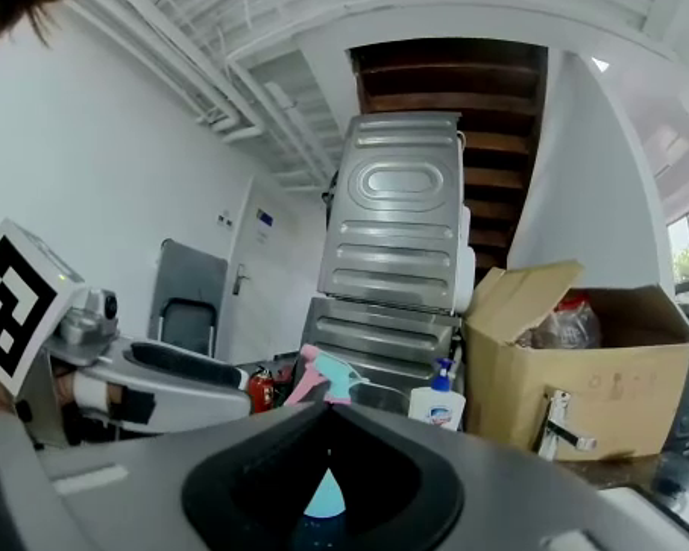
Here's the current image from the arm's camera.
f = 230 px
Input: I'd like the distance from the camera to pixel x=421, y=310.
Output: approx. 704 millimeters
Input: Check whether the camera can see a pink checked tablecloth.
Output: no
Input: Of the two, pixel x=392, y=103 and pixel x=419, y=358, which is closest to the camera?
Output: pixel x=419, y=358
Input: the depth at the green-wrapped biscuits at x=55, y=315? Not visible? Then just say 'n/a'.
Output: n/a
